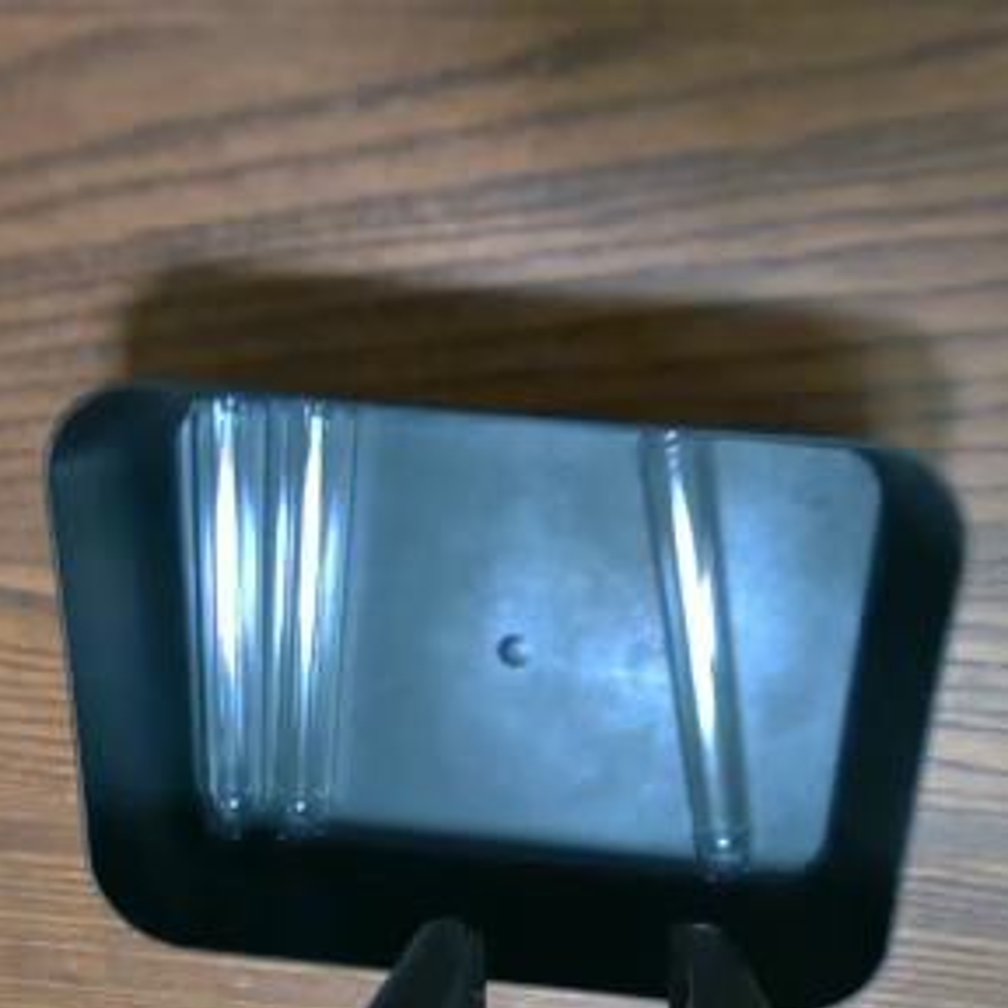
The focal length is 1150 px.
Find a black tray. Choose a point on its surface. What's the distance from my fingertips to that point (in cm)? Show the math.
Where the fingertips would meet: pixel (579, 993), depth ≈ 9.9 cm
Black tray: pixel (866, 841), depth ≈ 27.0 cm
Forward = object depth - fingertip depth = 27.0 - 9.9 = 17.1 cm
Right of the fingertips ≈ 6.8 cm
Down from the fingertips ≈ 1.7 cm
Total distance = sqrt(forward^2 + right^2 + down^2) = sqrt(17.1^2 + 6.8^2 + 1.7^2) = 18.5 cm
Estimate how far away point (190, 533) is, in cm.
27.1
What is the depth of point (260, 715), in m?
0.287
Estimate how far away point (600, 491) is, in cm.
26.2
